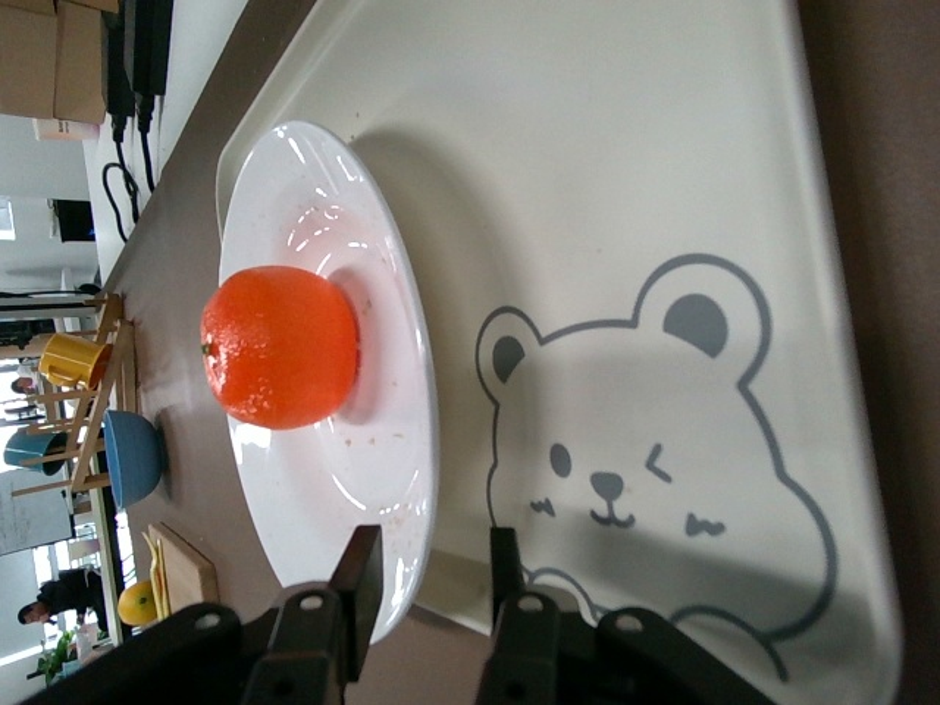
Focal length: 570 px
[request] hey which is further back, the orange @ <279, 323> or the wooden board @ <191, 572>
[reply] the wooden board
[request] How much is the width of the orange @ <279, 323>?
[reply] 2.6 inches
[request] Camera distance of the plate @ <309, 209>?
[reply] 10.6 inches
